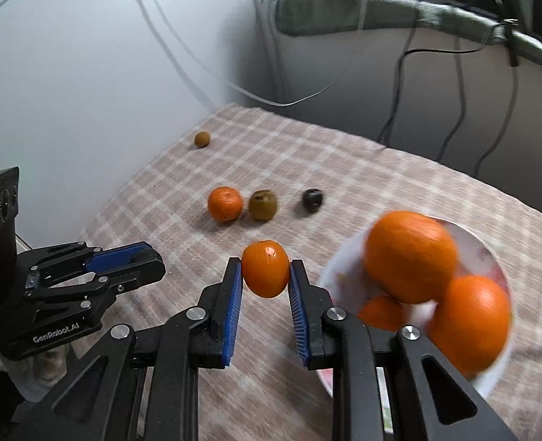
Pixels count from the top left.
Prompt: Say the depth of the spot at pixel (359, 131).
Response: 475 millimetres

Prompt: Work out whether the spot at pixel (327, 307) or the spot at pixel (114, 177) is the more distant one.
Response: the spot at pixel (114, 177)

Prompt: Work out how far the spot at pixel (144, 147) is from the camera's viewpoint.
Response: 376 millimetres

